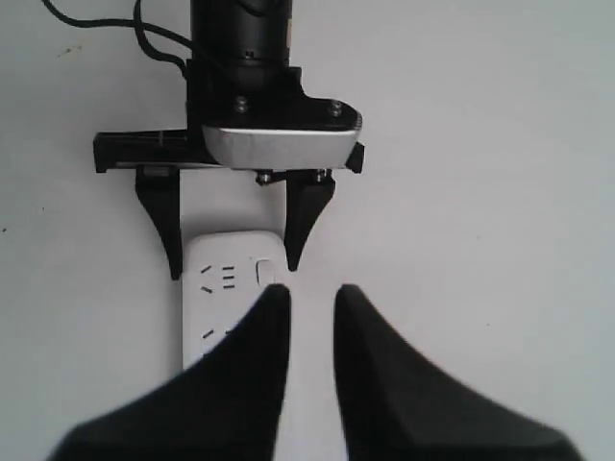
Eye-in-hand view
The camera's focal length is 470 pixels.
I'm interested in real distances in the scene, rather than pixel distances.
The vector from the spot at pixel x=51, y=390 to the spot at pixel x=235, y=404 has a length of 300 millimeters.
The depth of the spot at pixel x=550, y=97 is 459 millimeters.
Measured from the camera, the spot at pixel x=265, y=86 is 254 millimeters away.
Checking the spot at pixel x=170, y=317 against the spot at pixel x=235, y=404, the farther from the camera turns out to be the spot at pixel x=170, y=317.
